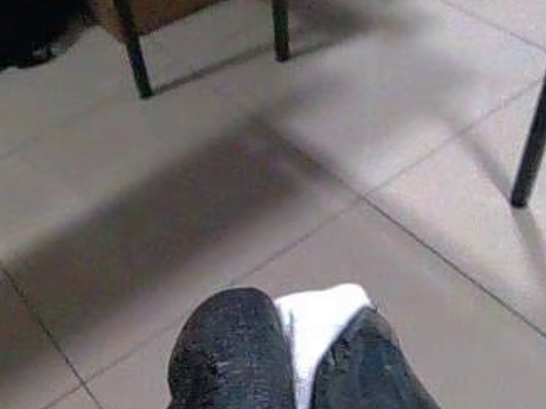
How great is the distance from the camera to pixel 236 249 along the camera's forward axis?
1.116 metres

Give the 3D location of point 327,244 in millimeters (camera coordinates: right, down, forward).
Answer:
(87, 68, 1114)

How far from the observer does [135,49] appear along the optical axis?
4.355ft

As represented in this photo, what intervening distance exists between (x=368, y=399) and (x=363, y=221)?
108.5cm

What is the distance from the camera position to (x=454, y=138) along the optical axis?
1.259 metres

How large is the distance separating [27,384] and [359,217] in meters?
0.587

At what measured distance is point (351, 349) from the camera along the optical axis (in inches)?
2.95

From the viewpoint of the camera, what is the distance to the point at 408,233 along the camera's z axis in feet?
3.673

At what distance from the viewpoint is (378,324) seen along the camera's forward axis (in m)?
0.082

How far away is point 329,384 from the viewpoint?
7.1 centimetres

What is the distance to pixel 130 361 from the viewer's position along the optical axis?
0.983 metres

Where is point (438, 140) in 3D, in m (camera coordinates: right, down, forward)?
(0.295, -0.111, 1.258)

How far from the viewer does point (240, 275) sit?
108.0 centimetres

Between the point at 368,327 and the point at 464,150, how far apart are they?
1.208 meters

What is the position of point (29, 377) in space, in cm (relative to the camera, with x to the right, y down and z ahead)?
(-36.0, 25.7, 97.1)
